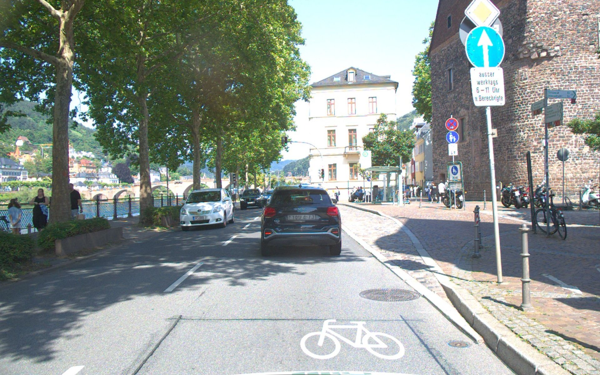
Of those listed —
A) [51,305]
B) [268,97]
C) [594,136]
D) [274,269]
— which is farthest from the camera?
[268,97]

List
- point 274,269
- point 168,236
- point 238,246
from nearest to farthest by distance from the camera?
point 274,269 → point 238,246 → point 168,236

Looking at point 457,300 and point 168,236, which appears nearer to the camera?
point 457,300

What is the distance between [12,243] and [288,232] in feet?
18.2

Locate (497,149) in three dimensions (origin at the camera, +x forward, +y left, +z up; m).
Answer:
(38.75, -14.82, 2.58)

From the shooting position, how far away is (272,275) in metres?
8.64

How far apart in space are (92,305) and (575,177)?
3471 cm

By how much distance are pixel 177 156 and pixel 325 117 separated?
26.1 metres

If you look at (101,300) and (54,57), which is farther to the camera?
(54,57)

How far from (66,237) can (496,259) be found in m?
10.1

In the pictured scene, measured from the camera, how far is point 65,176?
14571 millimetres

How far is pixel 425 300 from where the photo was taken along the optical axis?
6666 mm

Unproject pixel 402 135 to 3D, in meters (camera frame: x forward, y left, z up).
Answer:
(39.39, -7.59, 3.65)

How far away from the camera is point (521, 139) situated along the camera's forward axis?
118 ft

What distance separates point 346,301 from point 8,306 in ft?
15.8

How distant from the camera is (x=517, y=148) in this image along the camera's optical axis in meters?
36.5

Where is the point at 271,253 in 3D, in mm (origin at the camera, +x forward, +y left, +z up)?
(10731, 722, -1407)

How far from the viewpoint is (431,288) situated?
7.28 m

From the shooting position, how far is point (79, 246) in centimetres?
1347

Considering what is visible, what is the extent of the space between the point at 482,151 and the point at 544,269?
3521cm

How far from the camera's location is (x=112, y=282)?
8.71 metres

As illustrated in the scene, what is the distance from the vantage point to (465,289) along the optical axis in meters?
6.55

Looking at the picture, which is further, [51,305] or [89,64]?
[89,64]
